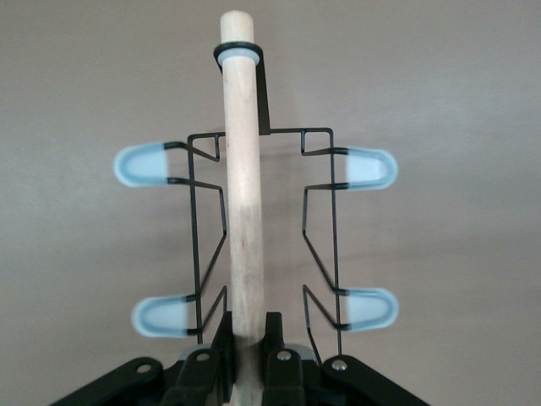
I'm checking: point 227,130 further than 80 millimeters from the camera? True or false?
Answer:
true
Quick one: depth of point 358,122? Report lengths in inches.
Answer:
15.5 inches
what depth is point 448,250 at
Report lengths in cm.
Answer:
40.0 centimeters
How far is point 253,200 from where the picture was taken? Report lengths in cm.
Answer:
13.5 centimeters
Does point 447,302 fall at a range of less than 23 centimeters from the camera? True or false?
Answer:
false
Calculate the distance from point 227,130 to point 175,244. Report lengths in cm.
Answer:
30.7 centimeters
